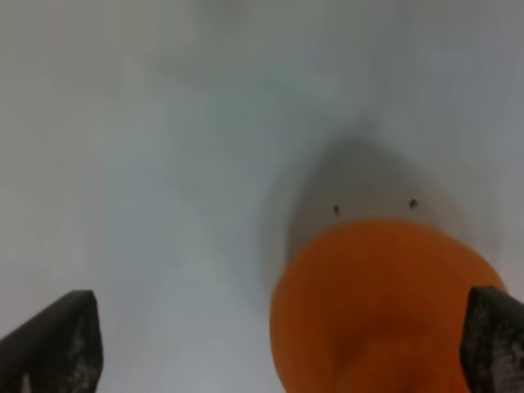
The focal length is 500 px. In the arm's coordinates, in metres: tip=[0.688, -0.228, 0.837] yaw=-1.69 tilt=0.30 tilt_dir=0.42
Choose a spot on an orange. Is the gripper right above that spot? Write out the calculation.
Orange: at (385, 311)
Where the gripper would land: (297, 236)
Offset right in the picture ≈ 0.033 m
Offset up in the picture ≈ -0.015 m
Picture right, in the arm's axes = (cos(yaw), sin(yaw)) = (cos(-1.69), sin(-1.69)) = (-0.119, -0.993)
Picture up, in the arm's axes = (-sin(yaw), cos(yaw)) = (0.993, -0.119)
Move = offset right * picture right + offset up * picture up = 0.033 * (-0.119, -0.993) + (-0.015) * (0.993, -0.119) = (-0.019, -0.031) m
New position = tip + move = (0.688, -0.228) + (-0.019, -0.031) = (0.669, -0.259) m
Length of the move = sqrt((-0.019)^2 + (-0.031)^2) = 0.036 m
Lined up (within 0.02 m)? 0.036 >= 0.02, so no
